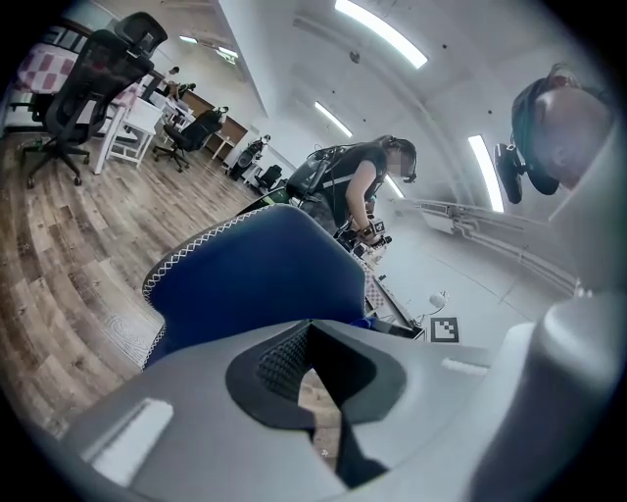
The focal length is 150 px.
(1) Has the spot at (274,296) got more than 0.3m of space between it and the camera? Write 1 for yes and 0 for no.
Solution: 0
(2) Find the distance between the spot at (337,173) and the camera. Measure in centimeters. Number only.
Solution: 71.9
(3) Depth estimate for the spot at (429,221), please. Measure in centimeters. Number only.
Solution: 337.4
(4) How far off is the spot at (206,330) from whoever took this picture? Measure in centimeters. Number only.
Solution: 18.9
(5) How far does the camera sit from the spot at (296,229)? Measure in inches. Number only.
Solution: 9.8
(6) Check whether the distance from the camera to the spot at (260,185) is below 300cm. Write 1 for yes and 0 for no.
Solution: 0
